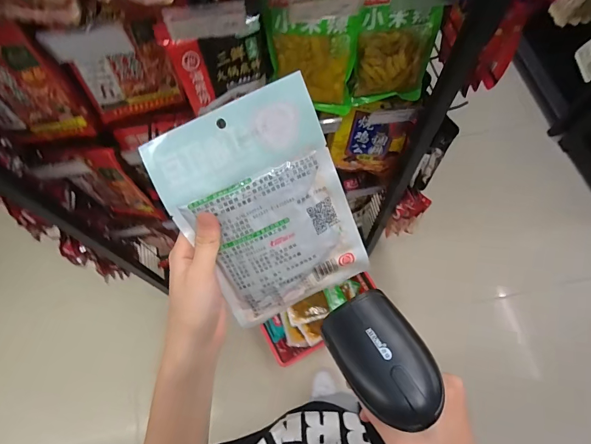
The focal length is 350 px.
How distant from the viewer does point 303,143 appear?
0.286 meters

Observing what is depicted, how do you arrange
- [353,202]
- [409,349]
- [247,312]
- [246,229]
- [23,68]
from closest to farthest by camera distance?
[409,349]
[246,229]
[247,312]
[23,68]
[353,202]

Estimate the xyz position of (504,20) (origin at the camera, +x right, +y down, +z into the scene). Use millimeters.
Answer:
(303, -292, 509)

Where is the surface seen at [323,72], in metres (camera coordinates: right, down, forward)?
(0.051, -0.270, 0.635)

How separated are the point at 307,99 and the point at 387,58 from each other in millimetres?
437

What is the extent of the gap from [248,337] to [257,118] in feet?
3.724

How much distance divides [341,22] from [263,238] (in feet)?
1.431

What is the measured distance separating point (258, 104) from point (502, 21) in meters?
0.455

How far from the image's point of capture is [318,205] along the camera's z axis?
0.307 metres

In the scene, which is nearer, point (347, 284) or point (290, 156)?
point (290, 156)

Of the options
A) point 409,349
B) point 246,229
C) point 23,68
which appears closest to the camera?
point 409,349

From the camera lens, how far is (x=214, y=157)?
28.1cm

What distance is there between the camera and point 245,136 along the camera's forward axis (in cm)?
27.8

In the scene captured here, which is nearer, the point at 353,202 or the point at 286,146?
the point at 286,146

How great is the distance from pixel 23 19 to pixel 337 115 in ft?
1.631

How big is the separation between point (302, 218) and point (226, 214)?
6.5 cm

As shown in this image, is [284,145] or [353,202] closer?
[284,145]

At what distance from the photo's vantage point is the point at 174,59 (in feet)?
1.714

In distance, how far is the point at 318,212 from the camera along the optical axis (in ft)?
1.013

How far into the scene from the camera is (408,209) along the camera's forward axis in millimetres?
1000

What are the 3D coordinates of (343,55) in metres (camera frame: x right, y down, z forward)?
(0.084, -0.287, 0.608)

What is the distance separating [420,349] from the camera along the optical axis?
26.1 cm

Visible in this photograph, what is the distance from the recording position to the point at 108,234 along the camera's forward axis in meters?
0.970
